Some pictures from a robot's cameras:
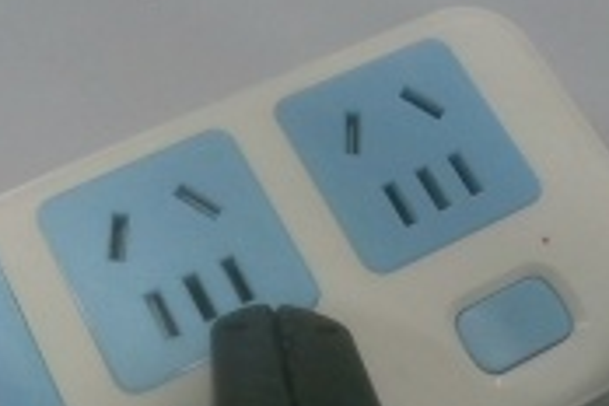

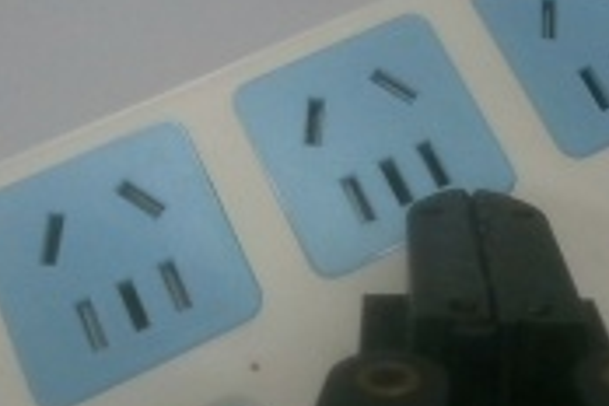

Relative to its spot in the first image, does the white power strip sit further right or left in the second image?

right

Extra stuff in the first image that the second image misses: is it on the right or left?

right

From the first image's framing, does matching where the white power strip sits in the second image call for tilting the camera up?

no

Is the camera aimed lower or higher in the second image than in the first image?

lower

